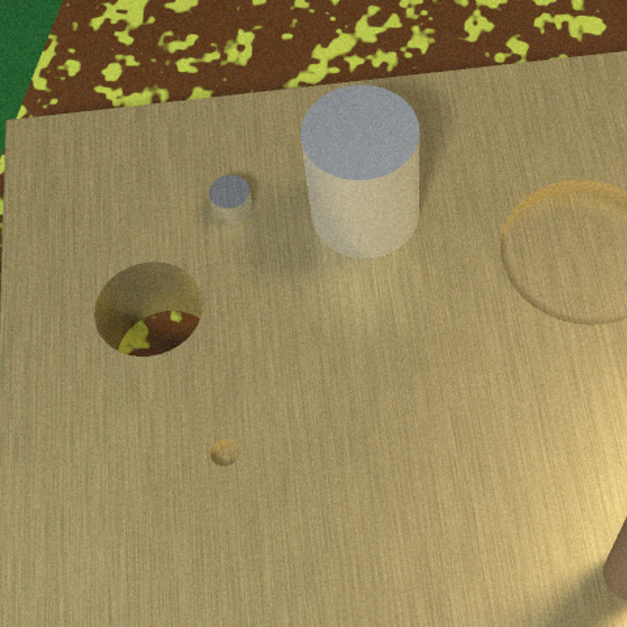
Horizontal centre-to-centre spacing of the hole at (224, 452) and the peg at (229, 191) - 7.1 cm
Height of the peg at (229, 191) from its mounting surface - 0.8 cm
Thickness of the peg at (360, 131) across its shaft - 2.9 cm
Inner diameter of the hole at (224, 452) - 0.7 cm
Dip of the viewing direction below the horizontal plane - 61°
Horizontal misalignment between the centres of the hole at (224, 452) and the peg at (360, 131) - 7.7 cm
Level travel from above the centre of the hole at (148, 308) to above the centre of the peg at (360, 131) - 6.3 cm
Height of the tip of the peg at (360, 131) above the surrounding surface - 3.6 cm
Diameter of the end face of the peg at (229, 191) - 1.1 cm
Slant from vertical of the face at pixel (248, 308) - 90°
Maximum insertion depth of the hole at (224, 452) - 0.4 cm
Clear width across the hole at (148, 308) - 2.8 cm
